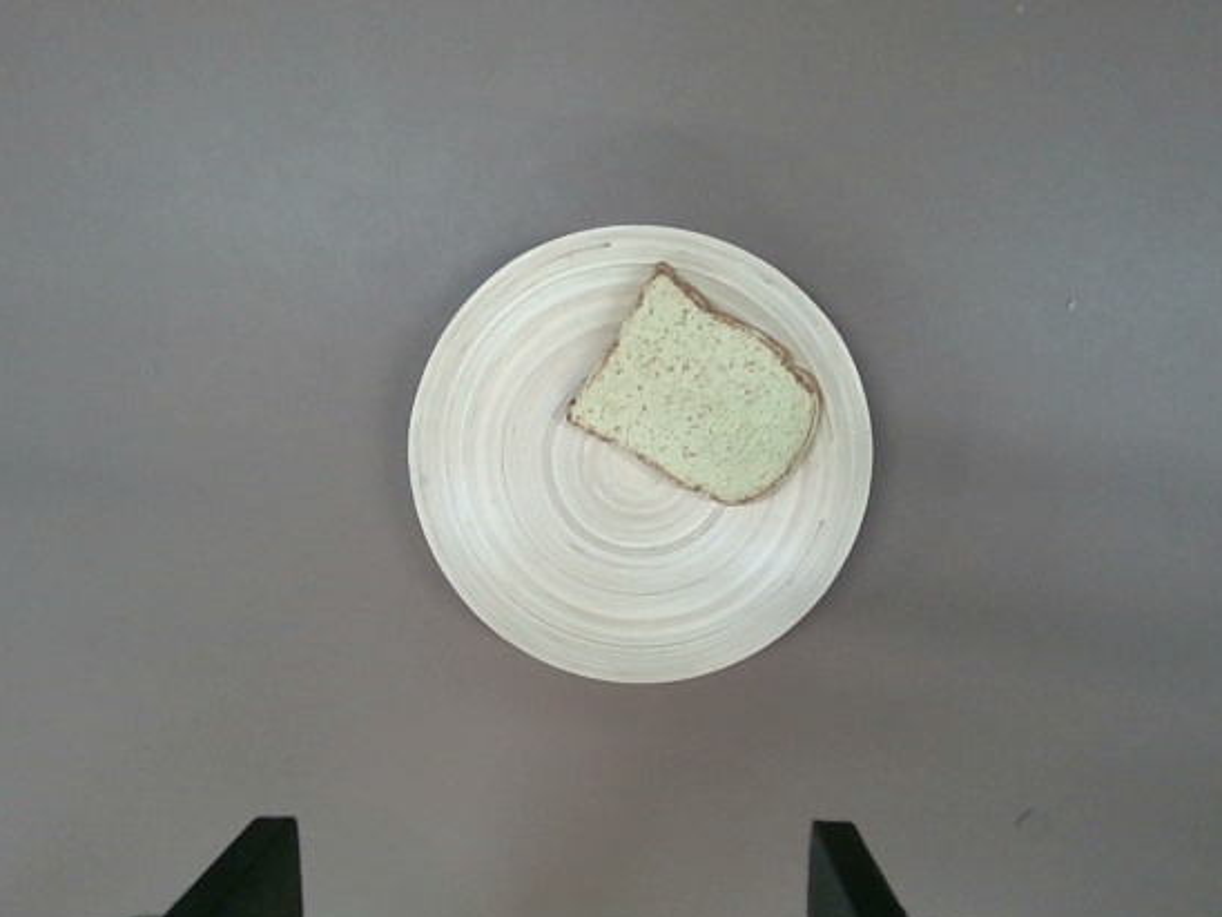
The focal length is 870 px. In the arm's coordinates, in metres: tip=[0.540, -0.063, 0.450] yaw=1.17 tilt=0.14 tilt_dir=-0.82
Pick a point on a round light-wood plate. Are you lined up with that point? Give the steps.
Round light-wood plate: at (598, 567)
Going straight down, the gripper lands at: (632, 493)
Error right in the image ~ -0.023 m
Error up in the image ~ -0.052 m
Image right, in the arm's axes = (cos(yaw), sin(yaw)) = (cos(1.17), sin(1.17)) = (0.390, 0.921)
Image up, in the arm's axes = (-sin(yaw), cos(yaw)) = (-0.921, 0.390)
Move = error right * image right + error up * image up = -0.023 * (0.390, 0.921) + (-0.052) * (-0.921, 0.390) = (0.039, -0.041) m
Target = tip + move = (0.540, -0.063) + (0.039, -0.041) = (0.579, -0.104) m
Distance to move = sqrt(0.039**2 + (-0.041)**2) = 0.057 m
Lined up (within 0.02 m)? 0.057 >= 0.02, so no
